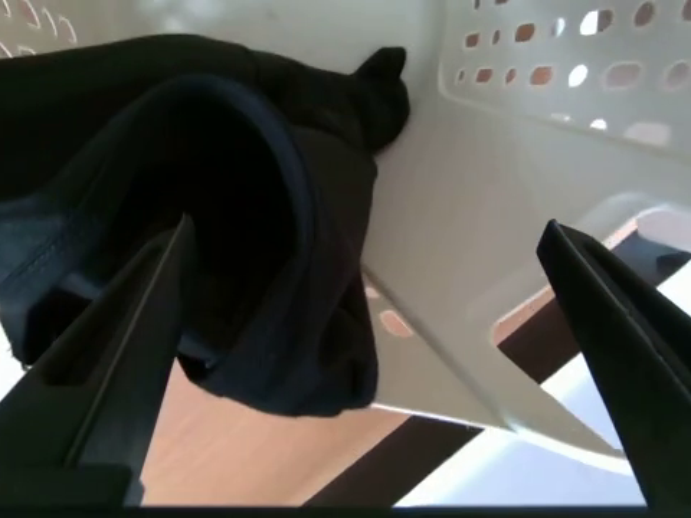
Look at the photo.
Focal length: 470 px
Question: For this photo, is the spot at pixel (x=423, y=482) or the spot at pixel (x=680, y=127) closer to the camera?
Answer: The spot at pixel (x=680, y=127) is nearer.

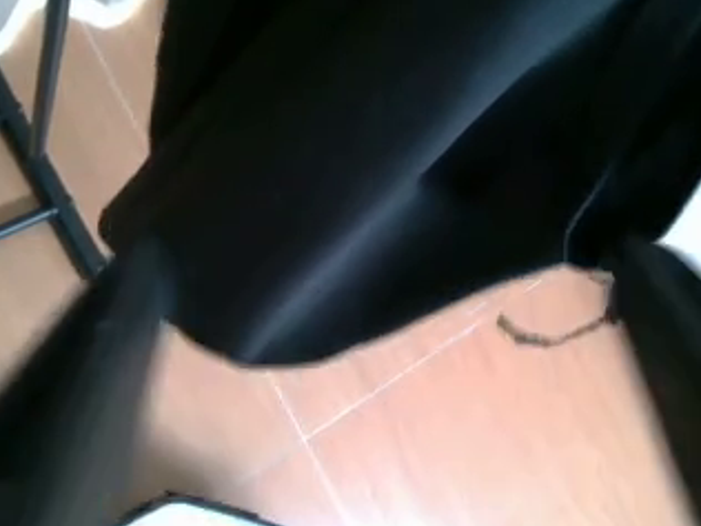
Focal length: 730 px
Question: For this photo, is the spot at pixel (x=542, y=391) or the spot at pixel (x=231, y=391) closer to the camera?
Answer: The spot at pixel (x=231, y=391) is nearer.

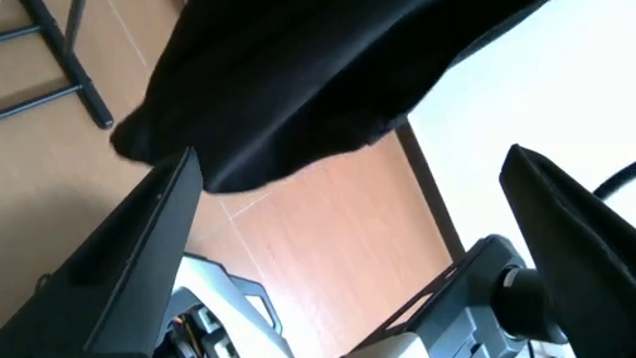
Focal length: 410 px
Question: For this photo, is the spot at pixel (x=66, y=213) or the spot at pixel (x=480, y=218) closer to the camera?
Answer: The spot at pixel (x=66, y=213) is nearer.

